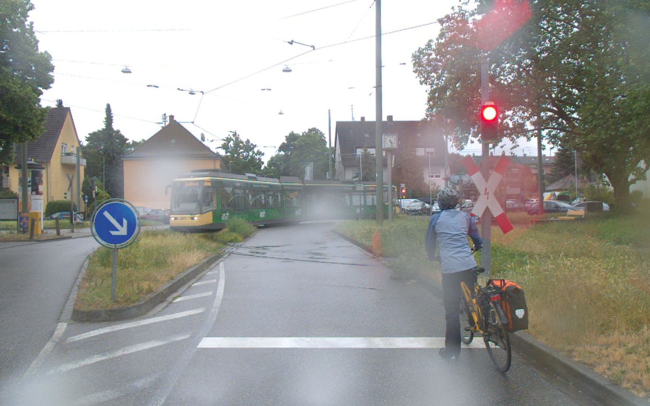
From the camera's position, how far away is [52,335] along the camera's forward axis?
318 inches

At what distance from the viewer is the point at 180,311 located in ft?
28.4

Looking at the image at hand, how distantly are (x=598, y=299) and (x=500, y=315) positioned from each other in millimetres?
2479

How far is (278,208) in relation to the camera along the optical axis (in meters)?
42.8

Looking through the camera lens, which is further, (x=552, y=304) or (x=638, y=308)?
(x=552, y=304)

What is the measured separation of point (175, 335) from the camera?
8.58m

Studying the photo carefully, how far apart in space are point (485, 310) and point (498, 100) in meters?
29.5

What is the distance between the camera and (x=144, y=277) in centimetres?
1070

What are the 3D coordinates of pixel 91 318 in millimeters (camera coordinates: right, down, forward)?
(-3212, 1514, 8283)

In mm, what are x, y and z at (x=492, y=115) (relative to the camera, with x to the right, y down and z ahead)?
(10303, -5129, 37151)

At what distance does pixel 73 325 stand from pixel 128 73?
29731mm

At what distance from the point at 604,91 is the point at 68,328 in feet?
89.3

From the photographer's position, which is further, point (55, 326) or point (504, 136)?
point (504, 136)

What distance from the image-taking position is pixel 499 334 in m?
5.57

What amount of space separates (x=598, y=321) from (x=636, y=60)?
56.9 feet

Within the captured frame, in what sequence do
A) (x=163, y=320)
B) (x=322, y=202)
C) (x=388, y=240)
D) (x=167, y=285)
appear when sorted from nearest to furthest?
(x=163, y=320), (x=167, y=285), (x=388, y=240), (x=322, y=202)

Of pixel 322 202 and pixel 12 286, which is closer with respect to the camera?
pixel 12 286

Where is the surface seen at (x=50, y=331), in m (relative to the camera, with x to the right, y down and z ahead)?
(-3.67, 1.64, 8.04)

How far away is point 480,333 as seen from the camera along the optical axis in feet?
19.0

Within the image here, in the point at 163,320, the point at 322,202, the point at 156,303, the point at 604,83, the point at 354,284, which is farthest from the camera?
the point at 322,202

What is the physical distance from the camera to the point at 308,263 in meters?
15.0

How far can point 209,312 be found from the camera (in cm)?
865

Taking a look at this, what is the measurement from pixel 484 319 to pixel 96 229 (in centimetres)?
560
